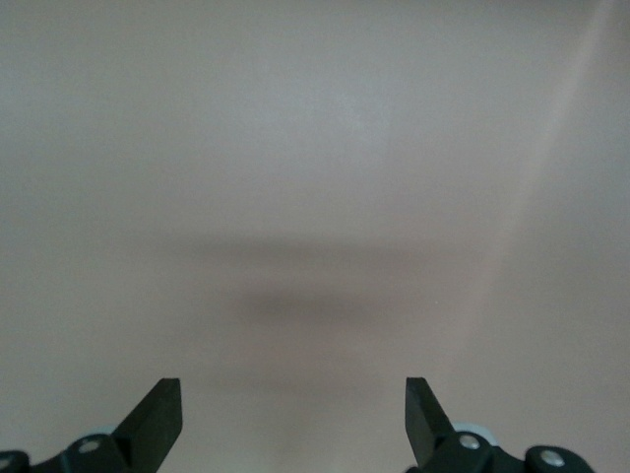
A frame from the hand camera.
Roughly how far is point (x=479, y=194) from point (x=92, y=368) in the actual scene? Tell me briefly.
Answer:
Point (x=479, y=194) and point (x=92, y=368) sit about 0.66 meters from each other.
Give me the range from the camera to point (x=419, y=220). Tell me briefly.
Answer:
The range from the camera to point (x=419, y=220) is 0.56 meters.
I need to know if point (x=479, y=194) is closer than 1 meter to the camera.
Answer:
yes
